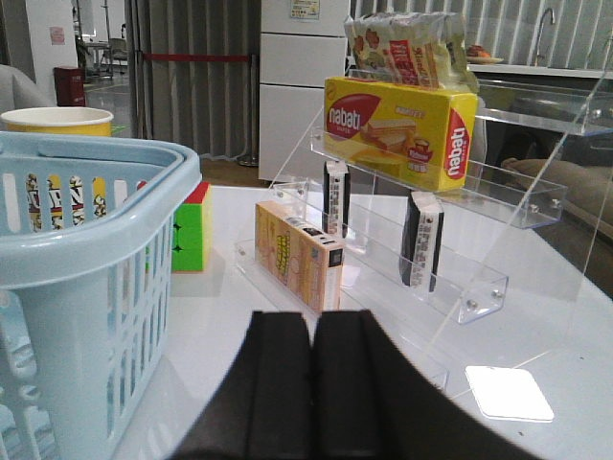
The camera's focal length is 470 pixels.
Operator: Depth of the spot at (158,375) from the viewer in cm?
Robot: Close to 40.4 cm.
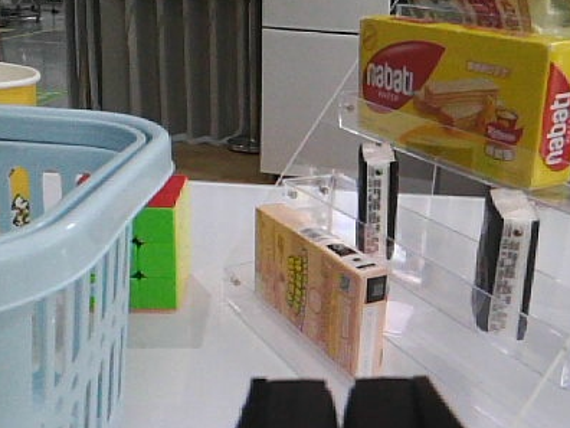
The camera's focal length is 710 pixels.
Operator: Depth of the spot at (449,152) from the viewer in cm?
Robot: Close to 49.4 cm.
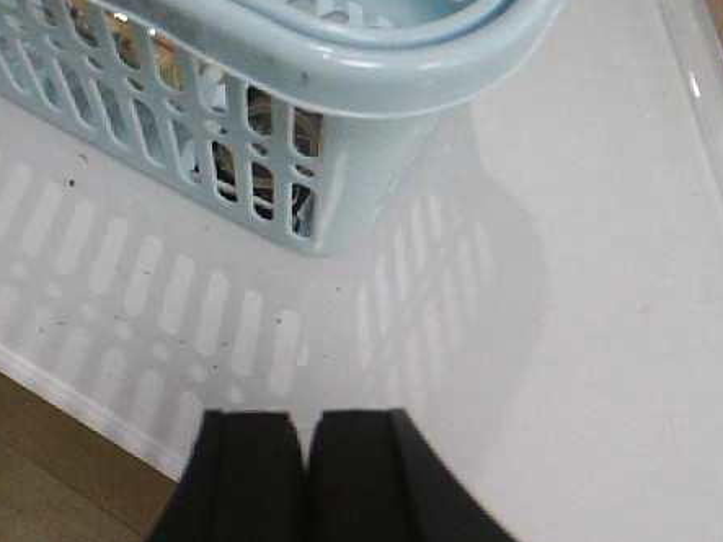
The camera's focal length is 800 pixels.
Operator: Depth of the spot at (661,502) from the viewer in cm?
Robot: Close to 36.5 cm.
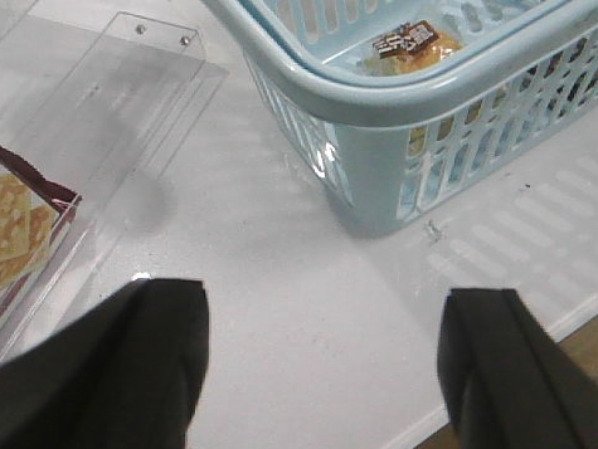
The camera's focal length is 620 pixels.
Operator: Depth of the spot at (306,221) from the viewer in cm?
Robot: Close to 44.1 cm.
